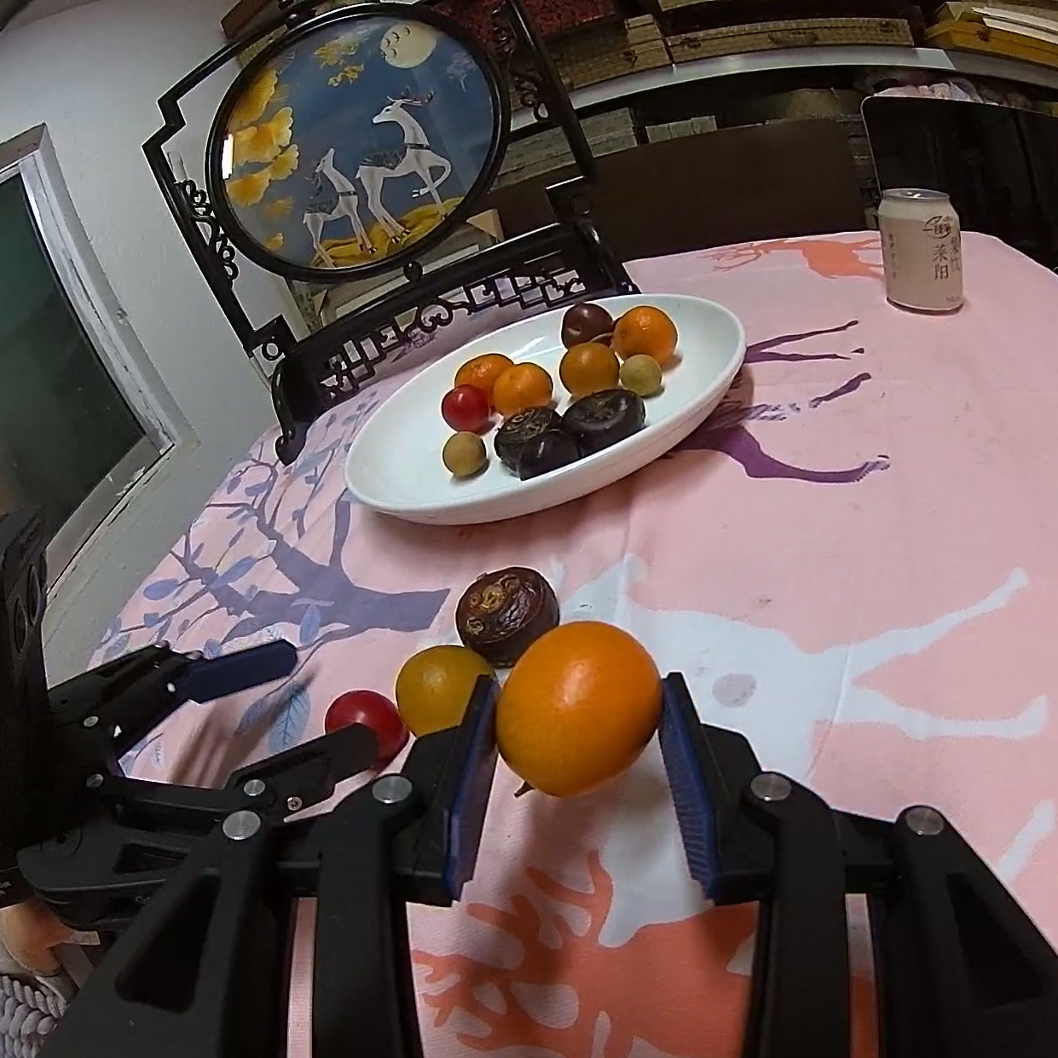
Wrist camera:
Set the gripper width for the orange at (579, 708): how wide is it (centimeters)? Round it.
3

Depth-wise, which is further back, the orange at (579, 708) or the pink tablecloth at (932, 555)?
pink tablecloth

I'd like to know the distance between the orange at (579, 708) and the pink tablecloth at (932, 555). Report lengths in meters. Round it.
0.15

